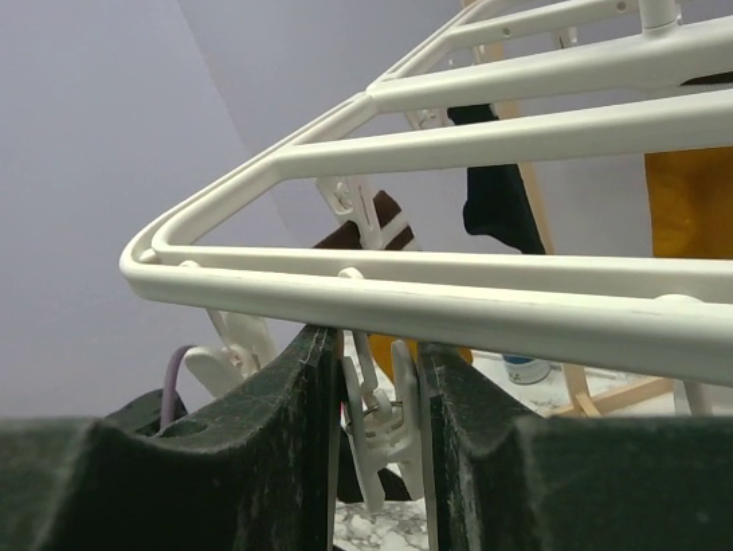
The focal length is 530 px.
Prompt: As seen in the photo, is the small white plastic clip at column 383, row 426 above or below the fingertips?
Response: In the photo, the small white plastic clip at column 383, row 426 is below the fingertips.

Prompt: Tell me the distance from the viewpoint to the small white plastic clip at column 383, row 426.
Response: The small white plastic clip at column 383, row 426 has a depth from the camera of 0.151 meters.

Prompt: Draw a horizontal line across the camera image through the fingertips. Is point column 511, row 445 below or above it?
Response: Point column 511, row 445 appears below the fingertips in the camera image.

